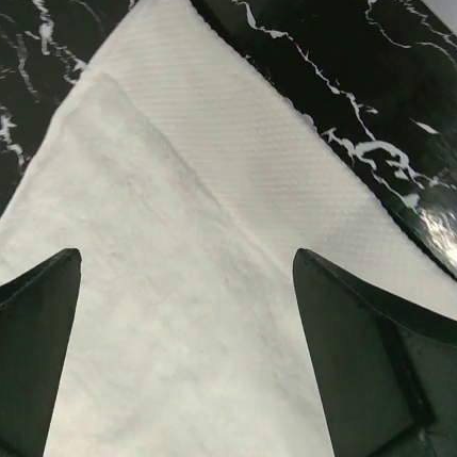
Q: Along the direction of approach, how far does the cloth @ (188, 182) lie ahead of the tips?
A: Close to 10.7 cm.
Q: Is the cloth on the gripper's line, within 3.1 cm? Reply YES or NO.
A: NO.
